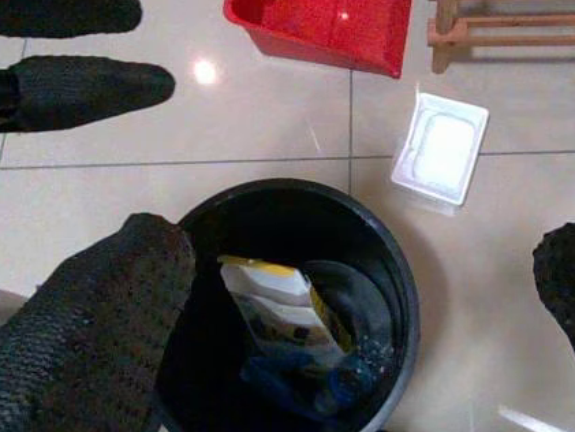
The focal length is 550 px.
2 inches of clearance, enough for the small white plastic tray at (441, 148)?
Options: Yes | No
No
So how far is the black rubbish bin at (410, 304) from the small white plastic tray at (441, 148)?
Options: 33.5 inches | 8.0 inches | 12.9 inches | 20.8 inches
12.9 inches
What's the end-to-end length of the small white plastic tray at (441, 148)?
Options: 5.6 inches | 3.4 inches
5.6 inches
